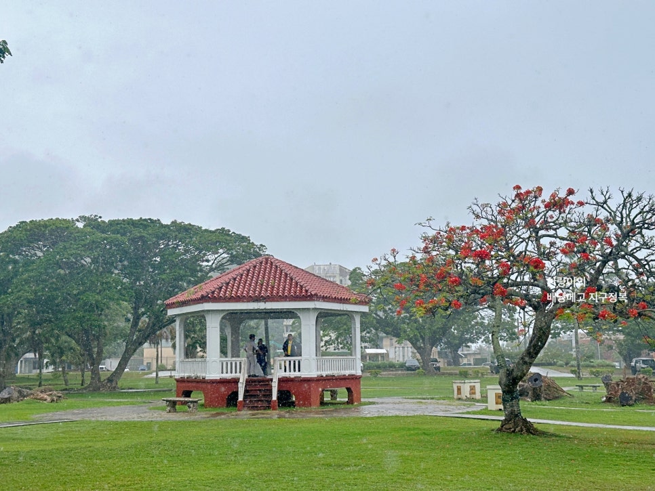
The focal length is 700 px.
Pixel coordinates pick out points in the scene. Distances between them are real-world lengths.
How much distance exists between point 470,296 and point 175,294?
30.7 meters

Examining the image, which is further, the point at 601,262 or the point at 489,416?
the point at 489,416

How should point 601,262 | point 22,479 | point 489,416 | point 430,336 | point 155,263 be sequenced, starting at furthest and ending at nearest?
point 430,336
point 155,263
point 489,416
point 601,262
point 22,479

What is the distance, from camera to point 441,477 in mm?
10672

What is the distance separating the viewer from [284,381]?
2498cm

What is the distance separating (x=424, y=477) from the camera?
418 inches

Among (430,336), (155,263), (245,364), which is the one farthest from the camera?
(430,336)

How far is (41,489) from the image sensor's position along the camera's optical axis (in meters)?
10.1

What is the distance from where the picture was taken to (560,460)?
12.1 metres

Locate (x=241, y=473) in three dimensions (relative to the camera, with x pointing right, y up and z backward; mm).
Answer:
(-1375, -3664, -11211)

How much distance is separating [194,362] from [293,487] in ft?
55.5

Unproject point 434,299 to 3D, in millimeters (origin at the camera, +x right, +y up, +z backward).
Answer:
(2199, -1117, -14398)

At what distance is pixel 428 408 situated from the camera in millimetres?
23375

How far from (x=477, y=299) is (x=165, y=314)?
99.6 feet

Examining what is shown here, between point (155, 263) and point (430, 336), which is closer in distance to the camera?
point (155, 263)

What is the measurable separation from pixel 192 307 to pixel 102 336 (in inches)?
785

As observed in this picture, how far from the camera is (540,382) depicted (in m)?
27.4

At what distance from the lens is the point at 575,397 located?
28.8 m

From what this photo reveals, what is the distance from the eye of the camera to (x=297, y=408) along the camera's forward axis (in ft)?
78.9

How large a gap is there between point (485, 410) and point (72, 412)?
1402 cm

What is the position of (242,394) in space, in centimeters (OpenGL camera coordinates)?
(-291, -510, -2391)

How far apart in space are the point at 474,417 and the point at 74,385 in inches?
1685

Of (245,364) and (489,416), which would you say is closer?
(489,416)
